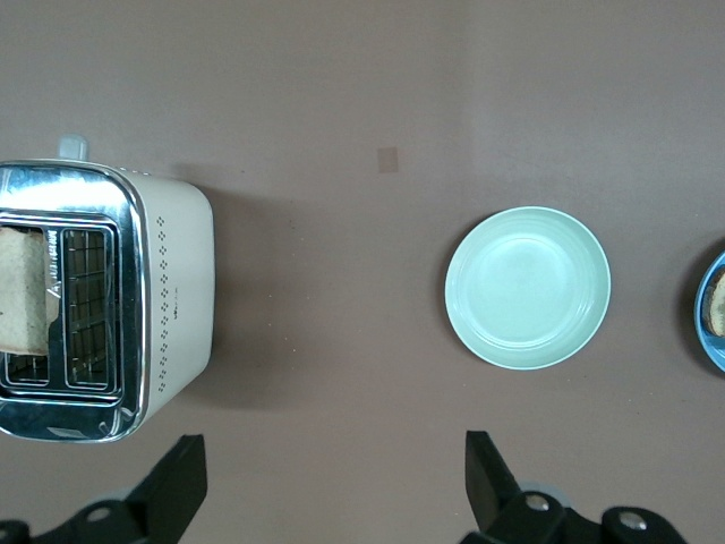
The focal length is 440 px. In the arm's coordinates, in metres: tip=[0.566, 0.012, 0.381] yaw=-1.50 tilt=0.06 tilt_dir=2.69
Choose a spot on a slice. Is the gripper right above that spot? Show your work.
Slice: pixel (24, 322)
Spot straight below the gripper: (367, 283)
Offset right in the picture ≈ -0.286 m
Offset up in the picture ≈ 0.001 m
Picture right, in the arm's axes = (cos(yaw), sin(yaw)) = (cos(-1.50), sin(-1.50)) = (0.071, -0.997)
Picture up, in the arm's axes = (-sin(yaw), cos(yaw)) = (0.997, 0.071)
Move = offset right * picture right + offset up * picture up = -0.286 * (0.071, -0.997) + 0.001 * (0.997, 0.071) = (-0.019, 0.285) m
Goal = tip + move = (0.566, 0.012) + (-0.019, 0.285) = (0.547, 0.297) m
Distance to move = sqrt((-0.019)^2 + 0.285^2) = 0.286 m
Lined up (within 0.02 m)? 0.286 >= 0.02, so no
